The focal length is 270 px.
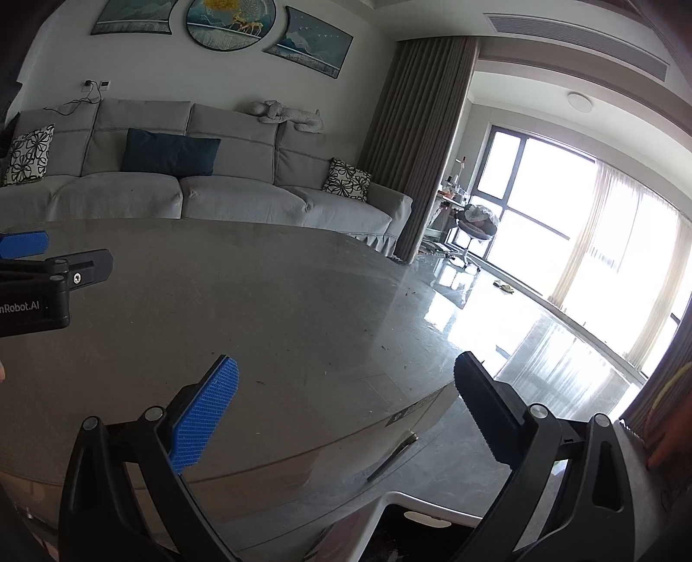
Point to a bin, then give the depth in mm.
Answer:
[414, 503], 278 mm

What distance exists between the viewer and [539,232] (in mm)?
2906

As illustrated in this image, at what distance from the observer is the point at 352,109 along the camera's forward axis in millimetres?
2277

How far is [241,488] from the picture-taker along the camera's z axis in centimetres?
18.9

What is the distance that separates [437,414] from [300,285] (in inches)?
15.81

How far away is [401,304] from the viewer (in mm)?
572

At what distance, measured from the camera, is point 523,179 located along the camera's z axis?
9.838 ft

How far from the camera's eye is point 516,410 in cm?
6.6

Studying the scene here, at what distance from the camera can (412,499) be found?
28.2cm

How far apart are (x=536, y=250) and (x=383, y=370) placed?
372.0cm

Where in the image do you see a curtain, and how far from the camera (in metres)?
[414,143], 2.166 metres

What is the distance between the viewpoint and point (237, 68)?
4.811 ft

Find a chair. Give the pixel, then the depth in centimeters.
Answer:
(472, 228), 303.5 centimeters

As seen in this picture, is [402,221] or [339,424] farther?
[402,221]

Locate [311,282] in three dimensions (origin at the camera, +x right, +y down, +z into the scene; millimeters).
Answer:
(-69, 0, 535)

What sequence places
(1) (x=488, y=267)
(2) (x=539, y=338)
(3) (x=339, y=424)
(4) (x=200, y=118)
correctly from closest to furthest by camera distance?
(3) (x=339, y=424) < (4) (x=200, y=118) < (2) (x=539, y=338) < (1) (x=488, y=267)

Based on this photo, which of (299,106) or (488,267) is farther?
(488,267)

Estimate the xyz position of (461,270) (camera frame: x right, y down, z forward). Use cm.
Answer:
(138.2, -15.2, 297.0)

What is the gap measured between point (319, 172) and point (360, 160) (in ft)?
2.51

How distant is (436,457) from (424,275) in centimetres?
186.6
